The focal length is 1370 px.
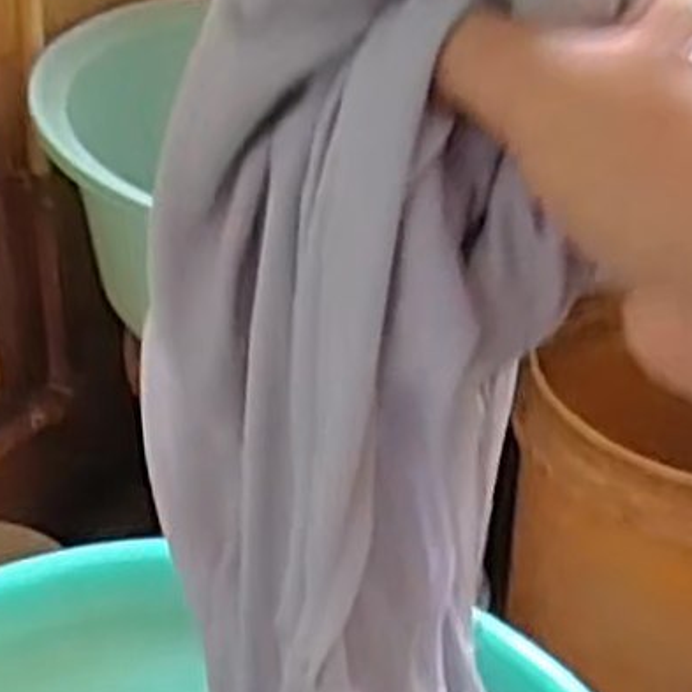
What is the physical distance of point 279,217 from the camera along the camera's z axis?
0.368 m

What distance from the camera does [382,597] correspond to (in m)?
0.376

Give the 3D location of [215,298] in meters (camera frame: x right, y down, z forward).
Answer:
(-0.038, -0.014, 0.398)

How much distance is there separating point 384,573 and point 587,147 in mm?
138

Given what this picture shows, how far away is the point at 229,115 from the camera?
370 mm

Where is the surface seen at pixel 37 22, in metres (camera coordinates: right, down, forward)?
(-0.247, -0.258, 1.117)

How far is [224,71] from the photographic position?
0.364m

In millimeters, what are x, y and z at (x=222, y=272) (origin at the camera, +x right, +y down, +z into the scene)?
(-35, -21, 393)

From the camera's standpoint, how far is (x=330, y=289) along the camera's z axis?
1.107ft

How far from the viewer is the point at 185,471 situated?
1.439ft

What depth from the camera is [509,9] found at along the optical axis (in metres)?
0.315

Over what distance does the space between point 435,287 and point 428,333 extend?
0.011 metres

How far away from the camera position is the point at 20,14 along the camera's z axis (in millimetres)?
1111

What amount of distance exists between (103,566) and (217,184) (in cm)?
22.9

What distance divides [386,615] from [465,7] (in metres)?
0.163

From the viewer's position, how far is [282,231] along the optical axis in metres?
0.368
